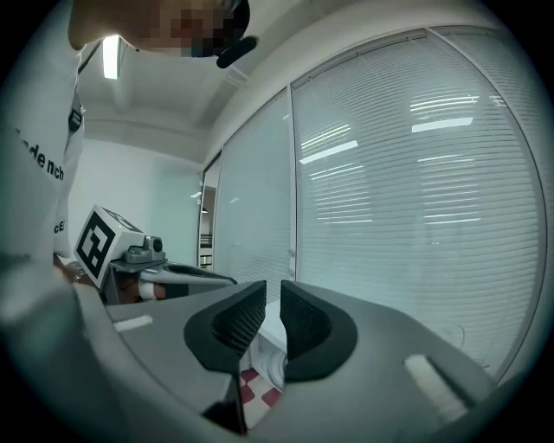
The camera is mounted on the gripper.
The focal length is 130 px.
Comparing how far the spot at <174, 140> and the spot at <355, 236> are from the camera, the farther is the spot at <174, 140>.
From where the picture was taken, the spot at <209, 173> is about 2.27 meters away.
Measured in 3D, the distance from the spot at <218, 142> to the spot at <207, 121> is 1.24 meters.
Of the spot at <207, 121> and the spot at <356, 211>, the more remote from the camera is the spot at <207, 121>.
